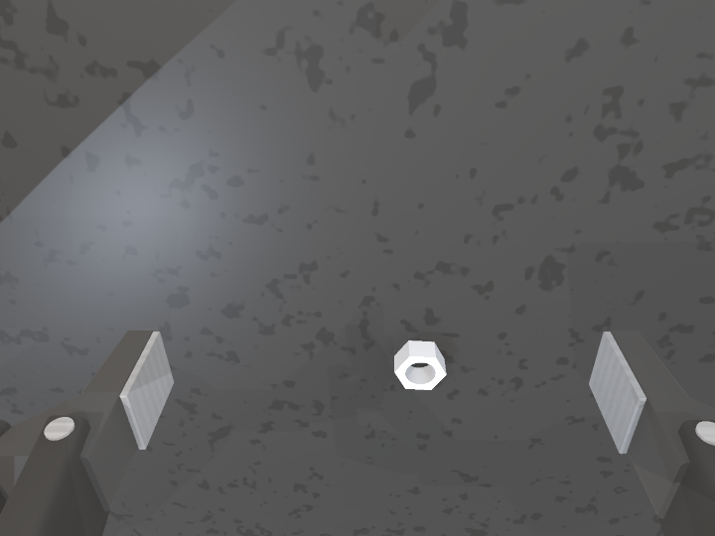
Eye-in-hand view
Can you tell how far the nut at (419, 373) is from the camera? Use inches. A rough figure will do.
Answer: 10 in
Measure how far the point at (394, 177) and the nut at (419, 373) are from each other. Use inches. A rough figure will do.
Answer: 4 in
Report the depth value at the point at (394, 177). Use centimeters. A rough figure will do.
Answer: 20 cm
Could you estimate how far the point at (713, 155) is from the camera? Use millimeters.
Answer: 189 mm
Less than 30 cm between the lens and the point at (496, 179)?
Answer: Yes
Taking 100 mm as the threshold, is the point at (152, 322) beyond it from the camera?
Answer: Yes
